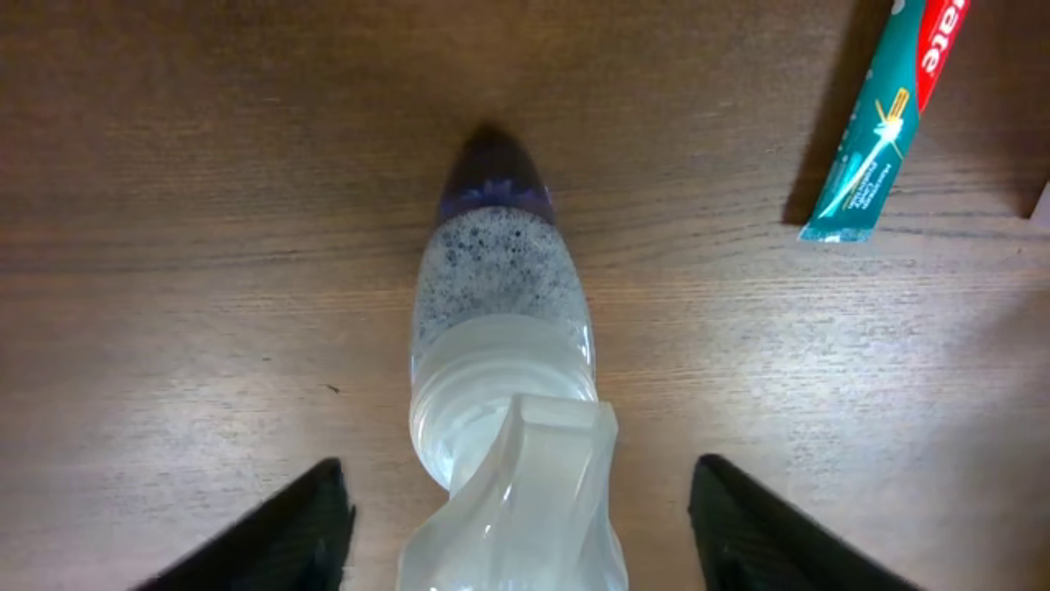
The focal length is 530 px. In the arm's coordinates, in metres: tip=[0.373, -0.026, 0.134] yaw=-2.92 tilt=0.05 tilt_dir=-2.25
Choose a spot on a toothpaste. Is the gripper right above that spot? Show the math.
Toothpaste: at (924, 23)
Where the gripper would land: (512, 234)
Error right in the picture ≈ 0.142 m
Error up in the picture ≈ 0.082 m
Picture right, in the arm's axes = (cos(yaw), sin(yaw)) = (cos(-2.92), sin(-2.92)) = (-0.976, -0.220)
Picture up, in the arm's axes = (-sin(yaw), cos(yaw)) = (0.220, -0.976)
Move = error right * picture right + error up * picture up = 0.142 * (-0.976, -0.220) + 0.082 * (0.220, -0.976) = (-0.121, -0.111) m
New position = tip + move = (0.373, -0.026) + (-0.121, -0.111) = (0.252, -0.137) m
Distance to move = sqrt((-0.121)^2 + (-0.111)^2) = 0.164 m
Lined up (within 0.02 m)? 0.164 >= 0.02, so no
